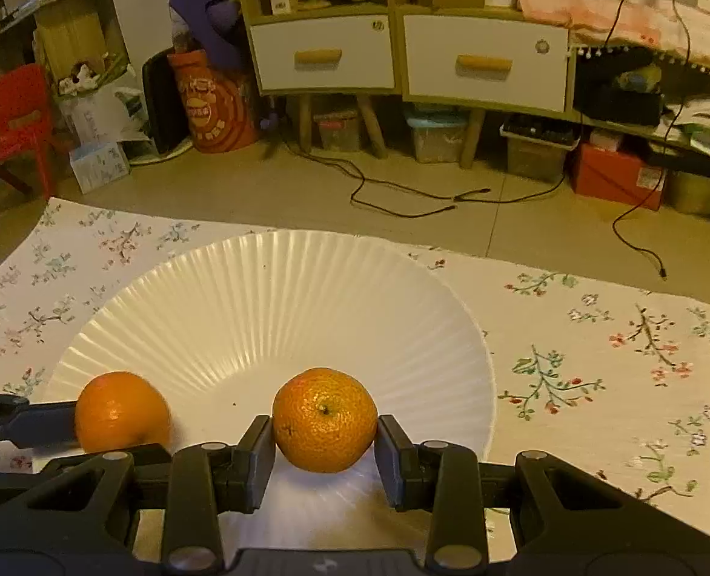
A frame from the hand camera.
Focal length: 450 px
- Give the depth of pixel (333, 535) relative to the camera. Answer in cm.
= 14.7
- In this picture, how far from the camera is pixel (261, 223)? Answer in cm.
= 99.3
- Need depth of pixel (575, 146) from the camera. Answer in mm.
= 947
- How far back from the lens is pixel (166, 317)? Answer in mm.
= 237
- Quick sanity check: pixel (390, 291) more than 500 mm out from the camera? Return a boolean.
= false
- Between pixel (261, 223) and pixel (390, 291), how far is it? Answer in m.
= 0.810
